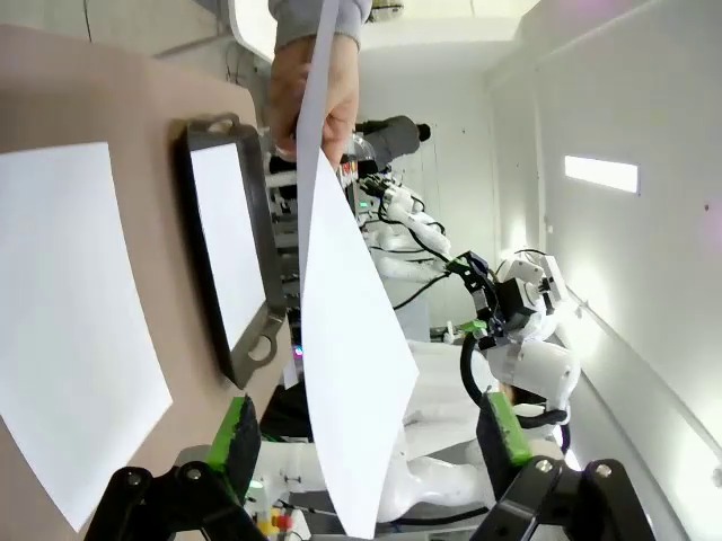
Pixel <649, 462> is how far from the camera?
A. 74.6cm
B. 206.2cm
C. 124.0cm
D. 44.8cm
B
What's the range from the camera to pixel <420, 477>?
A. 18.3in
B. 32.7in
B
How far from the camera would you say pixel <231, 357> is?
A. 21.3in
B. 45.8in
A
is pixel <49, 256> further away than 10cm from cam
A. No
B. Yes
B
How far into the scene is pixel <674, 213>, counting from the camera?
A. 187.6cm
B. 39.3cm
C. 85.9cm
A
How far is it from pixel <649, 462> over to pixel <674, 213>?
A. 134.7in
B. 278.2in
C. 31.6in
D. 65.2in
D
